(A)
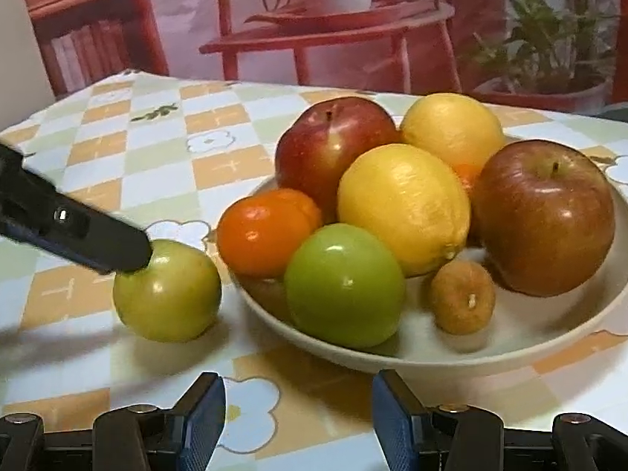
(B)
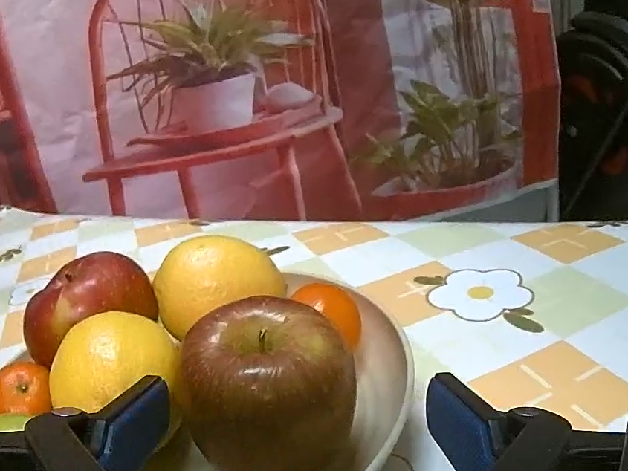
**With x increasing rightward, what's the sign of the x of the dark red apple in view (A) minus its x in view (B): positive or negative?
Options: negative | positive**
positive

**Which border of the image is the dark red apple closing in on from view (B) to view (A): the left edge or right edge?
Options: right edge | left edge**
right edge

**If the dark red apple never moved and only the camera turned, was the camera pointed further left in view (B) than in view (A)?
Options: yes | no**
no

